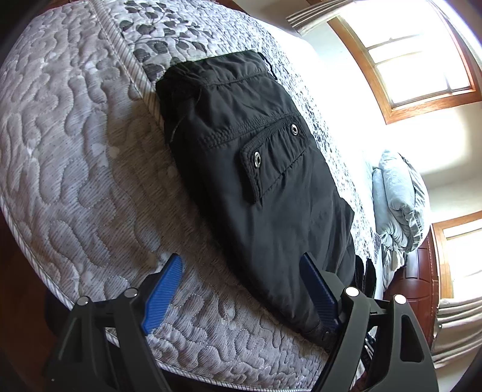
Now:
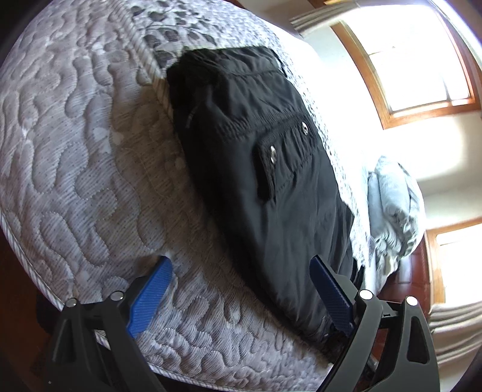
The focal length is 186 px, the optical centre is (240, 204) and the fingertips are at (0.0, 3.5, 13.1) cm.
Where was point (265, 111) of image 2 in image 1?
[250, 116]
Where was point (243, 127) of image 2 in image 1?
[225, 135]
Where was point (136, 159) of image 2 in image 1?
[131, 170]
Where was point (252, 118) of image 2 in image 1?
[235, 126]
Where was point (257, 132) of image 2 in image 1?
[241, 138]
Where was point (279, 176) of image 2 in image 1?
[264, 179]
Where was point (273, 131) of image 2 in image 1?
[257, 136]
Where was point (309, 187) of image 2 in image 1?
[300, 187]
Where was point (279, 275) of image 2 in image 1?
[270, 273]
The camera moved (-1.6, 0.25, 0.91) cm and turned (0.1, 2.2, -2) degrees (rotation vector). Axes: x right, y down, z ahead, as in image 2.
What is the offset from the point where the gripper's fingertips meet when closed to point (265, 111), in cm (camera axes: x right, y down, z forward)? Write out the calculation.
Match in image 1: (250, 116)
Lens distortion: too large to triangulate
Depth by eye ≈ 14.2 cm
Right of the camera ≈ 2.2 cm
Down from the camera ≈ -7.9 cm
From the fingertips = (right, down, depth) − fingertips = (2.2, -7.9, 14.2) − (0.0, 3.5, 13.1) = (2.2, -11.4, 1.1) cm
Between the fingers? no
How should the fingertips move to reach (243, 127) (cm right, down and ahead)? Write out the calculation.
Match in image 1: (225, 135)
Lens distortion: small
Without the rotation = (225, 135) rotated by (-0.1, -2.2, 2) degrees = (220, 135)
Disparity in x = 220 − 243 = -23 px
Pixels from centre = 220 − 240 = -20 px
Depth = (focal length × move right − pixels from centre × move ahead) ÷ disparity = (186 × (-1.6) − (-20) × 0.91) ÷ (-23) = (-297.6 − (-18.2)) ÷ (-23) = -279.4 ÷ (-23) = 12.1 cm
Right of the camera ≈ 0.3 cm
Down from the camera ≈ -5.4 cm
From the fingertips = (right, down, depth) − fingertips = (0.3, -5.4, 12.1) − (0.0, 3.5, 13.1) = (0.3, -8.9, -1.0) cm
Between the fingers? no
